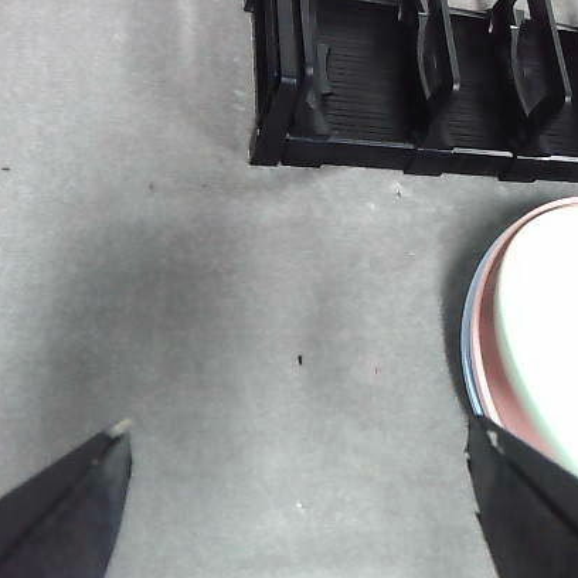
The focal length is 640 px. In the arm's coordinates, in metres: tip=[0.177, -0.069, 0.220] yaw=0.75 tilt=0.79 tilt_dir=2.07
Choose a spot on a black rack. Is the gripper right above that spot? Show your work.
Black rack: pixel (411, 84)
Where the gripper would land: (198, 510)
Error right in the picture ≈ 0.114 m
Error up in the picture ≈ 0.250 m
Picture right, in the arm's axes = (cos(yaw), sin(yaw)) = (cos(0.75), sin(0.75)) = (0.732, 0.682)
Picture up, in the arm's axes = (-sin(yaw), cos(yaw)) = (-0.682, 0.732)
Move = error right × picture right + error up × picture up = 0.114 × (0.732, 0.682) + 0.250 × (-0.682, 0.732) = (-0.087, 0.261) m
Target = tip + move = (0.177, -0.069) + (-0.087, 0.261) = (0.090, 0.192) m
Distance to move = √((-0.087)² + 0.261²) = 0.275 m
Lined up (within 0.02 m)? 0.275 ≥ 0.02, so no
